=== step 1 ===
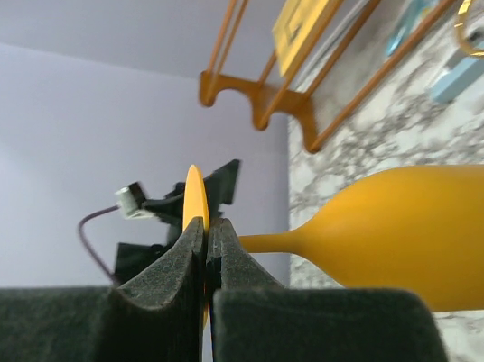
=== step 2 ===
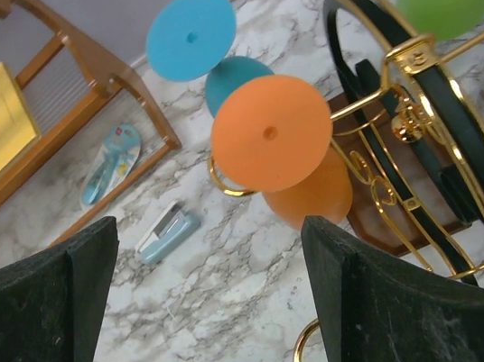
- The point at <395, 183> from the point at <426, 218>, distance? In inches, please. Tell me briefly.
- 2.0 in
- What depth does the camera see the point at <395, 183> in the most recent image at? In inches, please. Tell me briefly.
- Estimated at 16.2 in.
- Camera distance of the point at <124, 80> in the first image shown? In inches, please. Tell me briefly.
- About 39.5 in from the camera.
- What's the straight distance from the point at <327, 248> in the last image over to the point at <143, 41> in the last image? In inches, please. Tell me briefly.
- Straight line: 23.5 in.
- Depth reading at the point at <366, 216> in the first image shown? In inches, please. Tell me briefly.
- Looks like 6.5 in.
